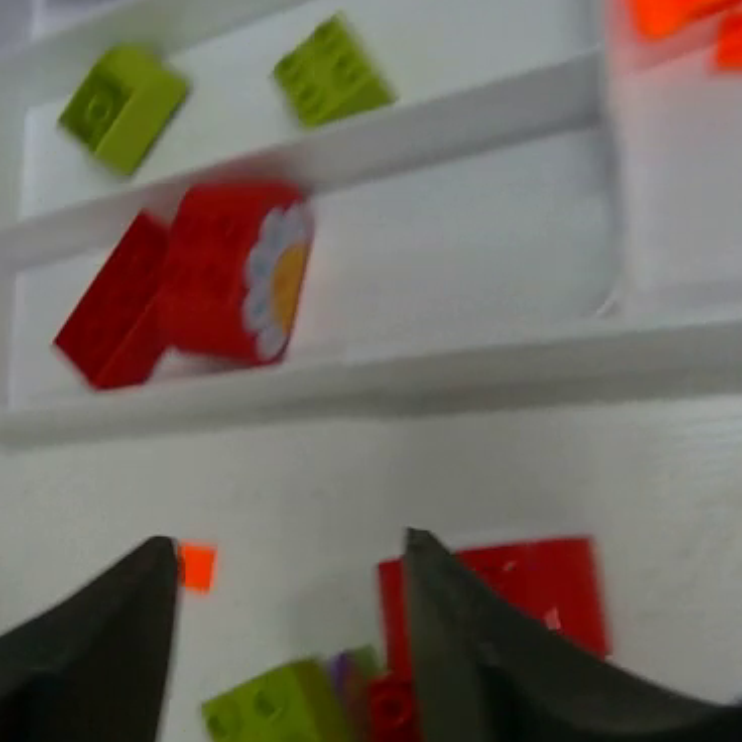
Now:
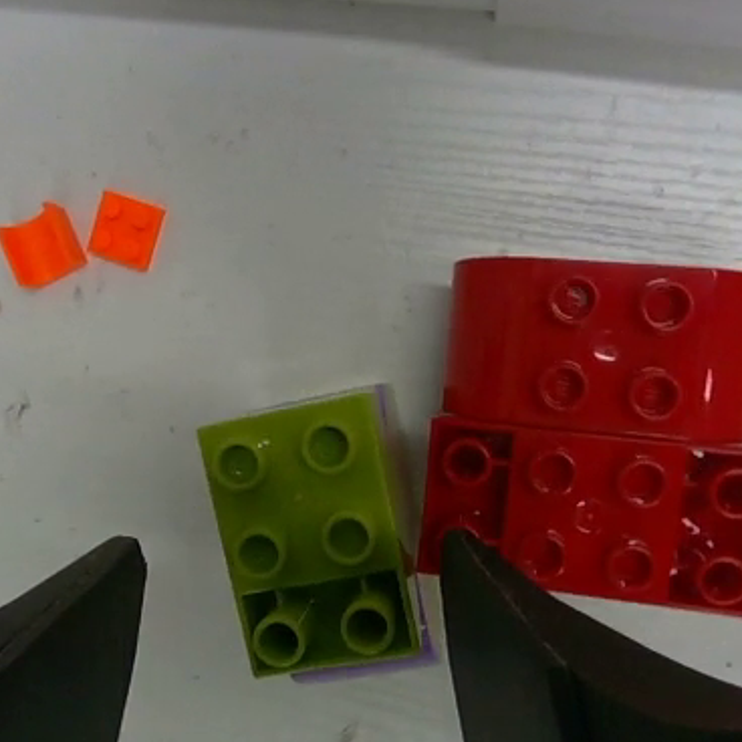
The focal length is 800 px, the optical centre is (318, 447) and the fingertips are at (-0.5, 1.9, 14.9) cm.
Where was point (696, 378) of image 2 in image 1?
[544, 615]
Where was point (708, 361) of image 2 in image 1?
[553, 602]
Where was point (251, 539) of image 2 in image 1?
out of view
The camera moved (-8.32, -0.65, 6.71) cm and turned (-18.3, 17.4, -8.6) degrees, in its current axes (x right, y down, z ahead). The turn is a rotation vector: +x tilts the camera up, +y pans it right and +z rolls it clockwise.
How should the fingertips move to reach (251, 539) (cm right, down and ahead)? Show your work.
Same point in image 1: out of view, so can't triangulate
Depth by eye ≈ 14.3 cm
Right of the camera = (x − centre x) × depth ÷ focal length = (251 − 318) × 14.3 ÷ 800 = -1.2 cm
Down from the camera = (y − centre y) × depth ÷ focal length = (539 − 447) × 14.3 ÷ 800 = 1.6 cm
From the fingertips = (right, down, depth) − fingertips = (-1.2, 1.6, 14.3) − (-0.5, 1.9, 14.9) = (-0.7, -0.3, -0.6) cm
Between the fingers? yes
